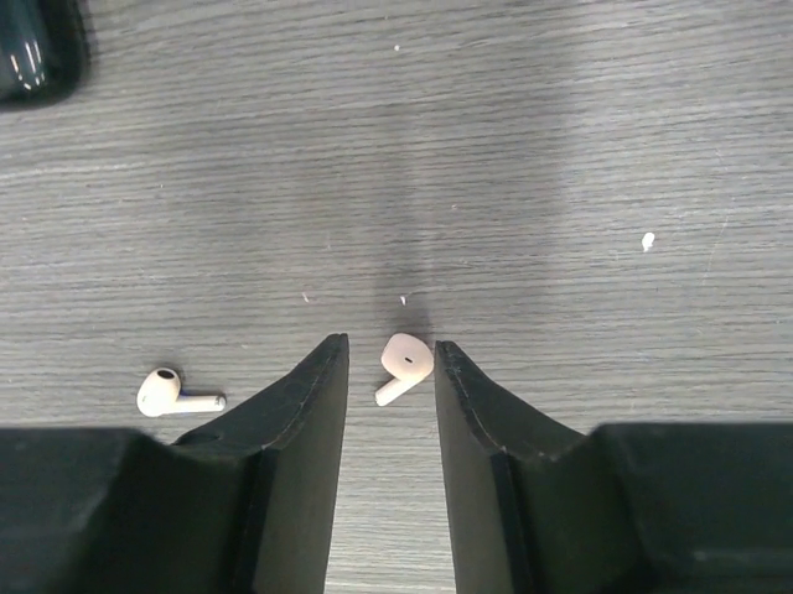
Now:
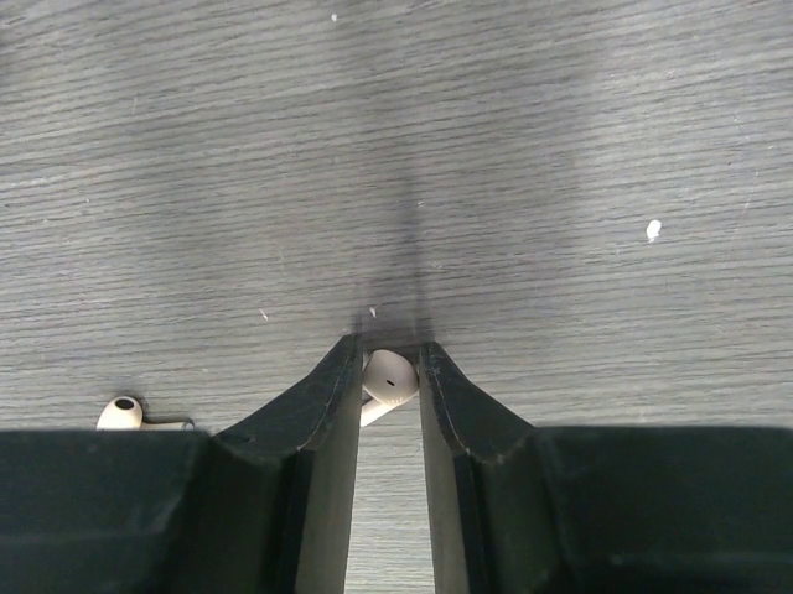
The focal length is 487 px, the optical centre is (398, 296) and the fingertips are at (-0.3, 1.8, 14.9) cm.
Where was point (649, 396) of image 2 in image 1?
[639, 389]
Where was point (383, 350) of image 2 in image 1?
[404, 334]
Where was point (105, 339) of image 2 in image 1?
[156, 313]
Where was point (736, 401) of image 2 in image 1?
[713, 397]
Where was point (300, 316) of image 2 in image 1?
[337, 300]
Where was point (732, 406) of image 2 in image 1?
[710, 402]
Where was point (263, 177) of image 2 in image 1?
[320, 175]
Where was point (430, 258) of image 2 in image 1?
[458, 254]
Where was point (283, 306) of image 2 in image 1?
[323, 290]
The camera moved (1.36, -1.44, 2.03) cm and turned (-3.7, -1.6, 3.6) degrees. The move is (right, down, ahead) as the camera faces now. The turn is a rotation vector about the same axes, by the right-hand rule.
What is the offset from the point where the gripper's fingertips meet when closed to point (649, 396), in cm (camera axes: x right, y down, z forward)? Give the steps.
Same point in image 1: (639, 389)
Lens distortion: small
Without the rotation = (639, 389) rotated by (3.7, 1.6, -3.6) degrees = (658, 342)
Disparity in y = 342 - 396 = -54 px
Pixels from centre = 342 - 296 = 46 px
Depth = (focal length * move down - pixels from centre * move ahead) / disparity = (487 * (-1.44) - 46 * 2.03) / (-54) = (-701.28 - 93.38) / (-54) = -794.66 / (-54) = 14.7 cm
Right of the camera = (x - centre x) * depth / focal length = (649 - 398) * 14.7 / 487 = 7.6 cm
Down from the camera = (y - centre y) * depth / focal length = (396 - 296) * 14.7 / 487 = 3.0 cm
From the fingertips = (right, down, depth) - fingertips = (7.6, 3.0, 14.7) - (-0.3, 1.8, 14.9) = (7.9, 1.2, -0.2) cm
Between the fingers? no
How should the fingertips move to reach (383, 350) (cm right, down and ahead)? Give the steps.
Same point in image 1: (404, 334)
Lens distortion: small
Without the rotation = (404, 334) rotated by (3.7, 1.6, -3.6) degrees = (419, 302)
Disparity in y = 302 - 350 = -48 px
Pixels from centre = 302 - 296 = 6 px
Depth = (focal length * move down - pixels from centre * move ahead) / disparity = (487 * (-1.44) - 6 * 2.03) / (-48) = (-701.28 - 12.18) / (-48) = -713.46 / (-48) = 14.9 cm
Right of the camera = (x - centre x) * depth / focal length = (383 - 398) * 14.9 / 487 = -0.5 cm
Down from the camera = (y - centre y) * depth / focal length = (350 - 296) * 14.9 / 487 = 1.7 cm
From the fingertips = (right, down, depth) - fingertips = (-0.5, 1.7, 14.9) - (-0.3, 1.8, 14.9) = (-0.2, -0.1, 0.0) cm
Between the fingers? yes
